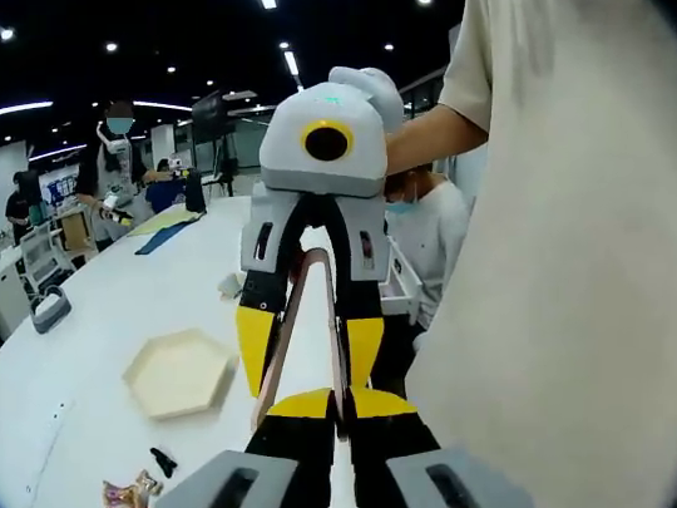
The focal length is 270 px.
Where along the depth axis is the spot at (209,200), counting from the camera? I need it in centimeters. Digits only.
170.0
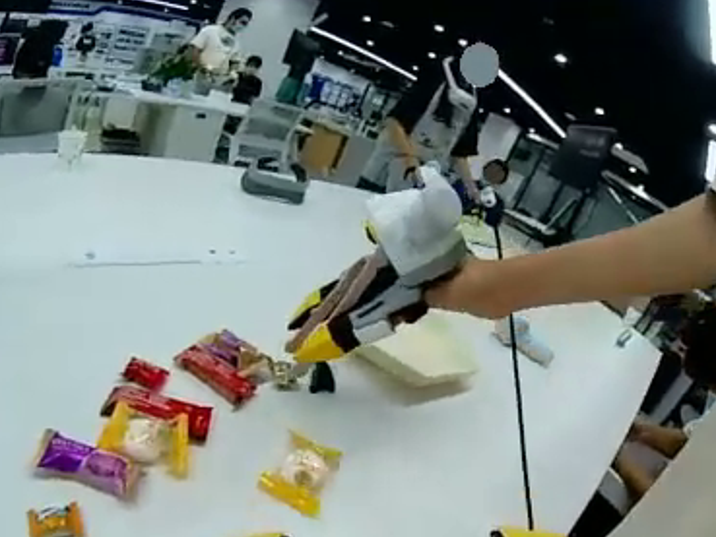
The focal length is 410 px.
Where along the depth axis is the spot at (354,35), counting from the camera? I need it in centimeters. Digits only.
553.5
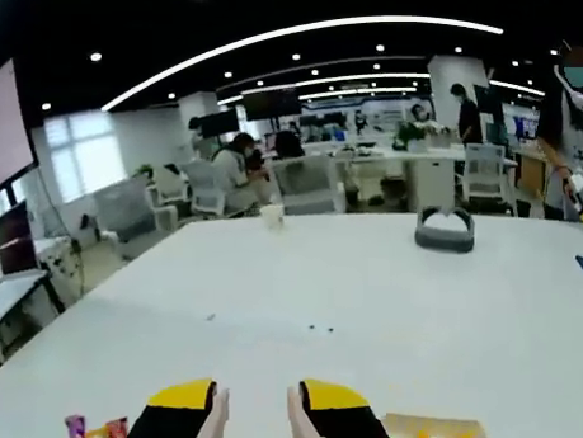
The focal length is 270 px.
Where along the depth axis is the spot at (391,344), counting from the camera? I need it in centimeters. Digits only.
35.7
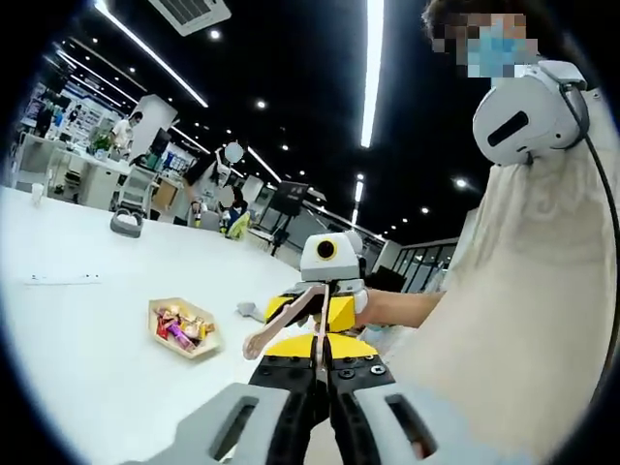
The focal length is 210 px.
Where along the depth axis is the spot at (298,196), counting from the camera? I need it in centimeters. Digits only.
203.4
